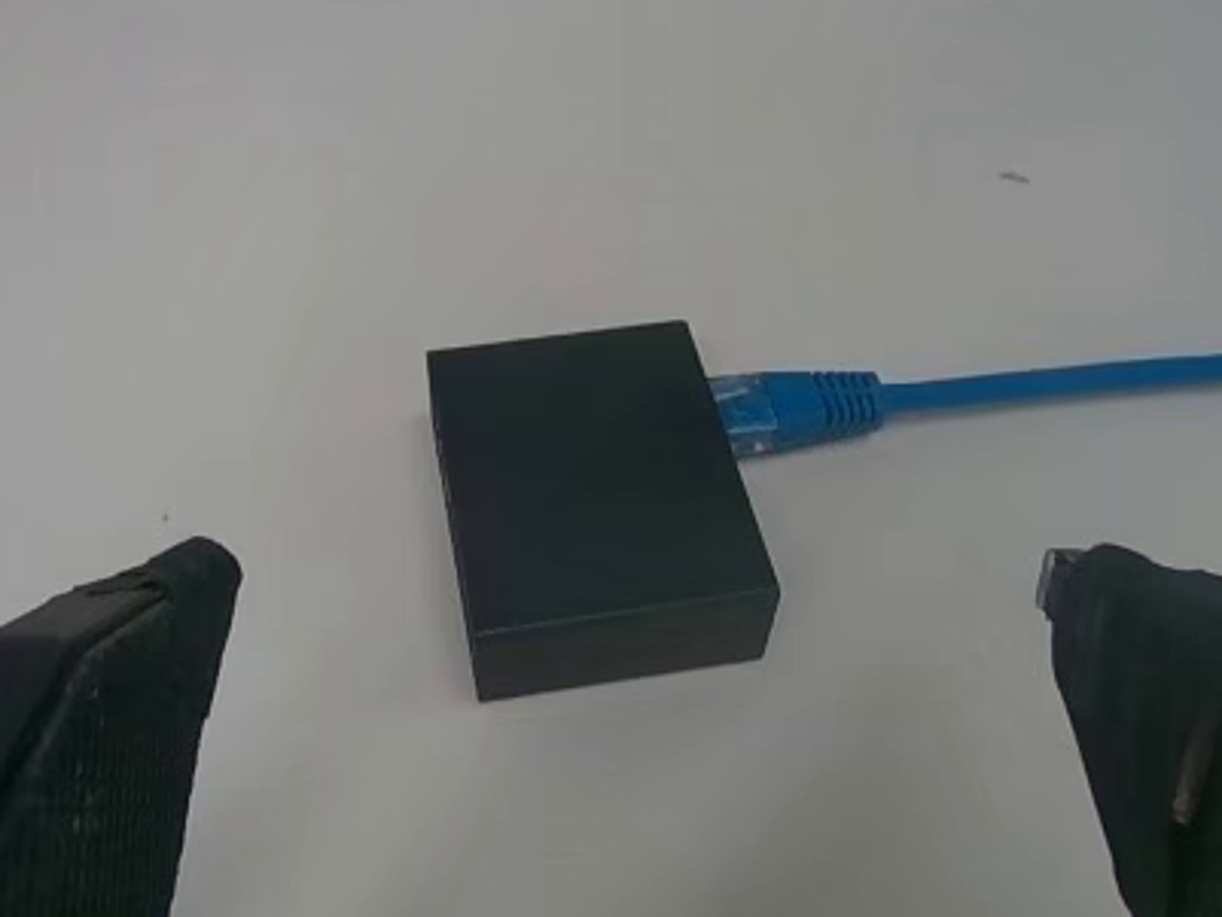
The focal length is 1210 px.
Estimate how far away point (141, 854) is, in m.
0.079
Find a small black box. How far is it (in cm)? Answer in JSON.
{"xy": [614, 559], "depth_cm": 17.0}
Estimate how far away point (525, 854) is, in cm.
16.1
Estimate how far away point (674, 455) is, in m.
0.181
